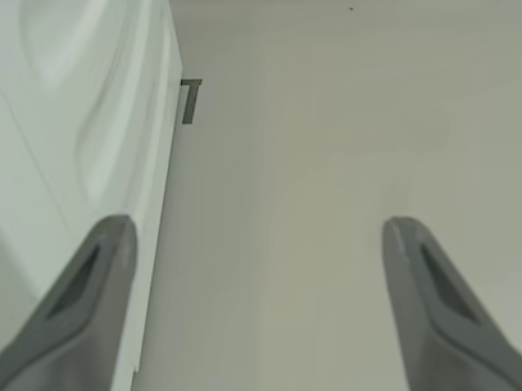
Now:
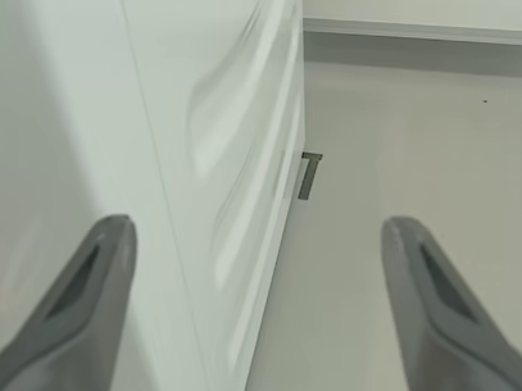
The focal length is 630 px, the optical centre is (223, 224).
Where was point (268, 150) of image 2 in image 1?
[135, 71]
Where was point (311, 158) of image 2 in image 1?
[190, 84]
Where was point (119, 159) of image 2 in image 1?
out of view
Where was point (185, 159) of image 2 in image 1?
[28, 71]
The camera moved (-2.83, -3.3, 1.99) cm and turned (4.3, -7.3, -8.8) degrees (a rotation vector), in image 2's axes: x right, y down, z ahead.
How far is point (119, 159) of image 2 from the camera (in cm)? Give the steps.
Match in image 1: out of view, so can't triangulate
Depth ~ 25.4 cm
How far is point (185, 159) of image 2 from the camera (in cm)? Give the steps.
Match in image 1: (28, 71)
Lens distortion: small
With the camera's turn undone = (28, 71) rotated by (-4.3, 7.3, 8.8) degrees = (136, 103)
Disparity in y = 103 - 159 = -56 px
Pixels from centre = 103 - 224 = -121 px
Depth = (focal length * move down - pixels from centre * move ahead) / disparity = (630 * (-3.3) - (-121) * 1.99) / (-56) = (-2079 - (-240.79)) / (-56) = -1838.21 / (-56) = 32.8 cm
